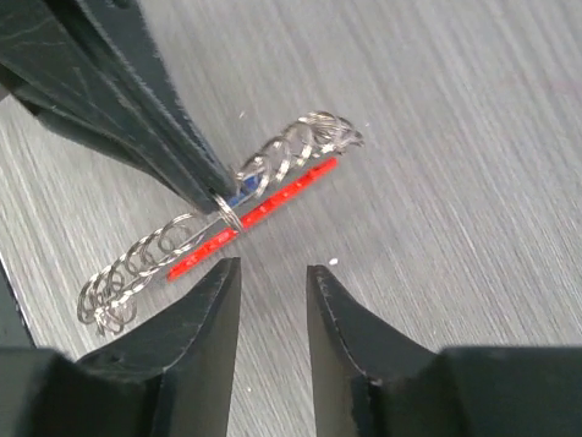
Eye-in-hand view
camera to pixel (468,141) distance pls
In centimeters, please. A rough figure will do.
It's about 33 centimeters away.
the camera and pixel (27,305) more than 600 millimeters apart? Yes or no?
No.
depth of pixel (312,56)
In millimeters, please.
It's 326 millimeters away.
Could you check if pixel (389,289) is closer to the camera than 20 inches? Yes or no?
Yes.
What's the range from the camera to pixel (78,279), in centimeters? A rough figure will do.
Somewhere near 29 centimeters.
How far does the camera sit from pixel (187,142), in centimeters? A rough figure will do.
16 centimeters, roughly.
